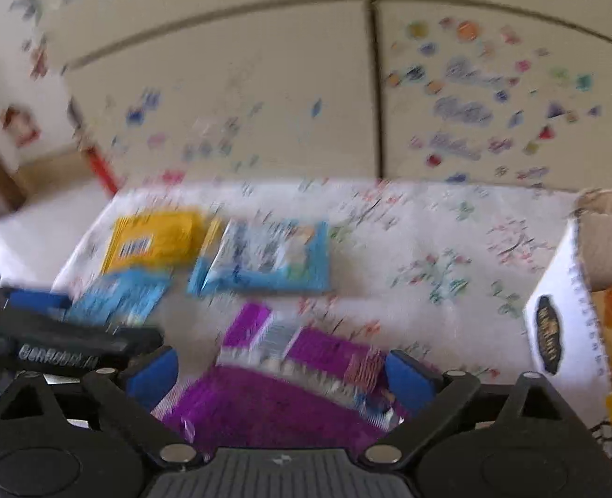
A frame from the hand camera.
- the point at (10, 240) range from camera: 33 inches
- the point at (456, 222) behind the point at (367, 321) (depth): 2 inches
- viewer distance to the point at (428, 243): 9 inches
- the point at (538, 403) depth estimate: 3 inches
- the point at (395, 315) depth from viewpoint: 7 inches
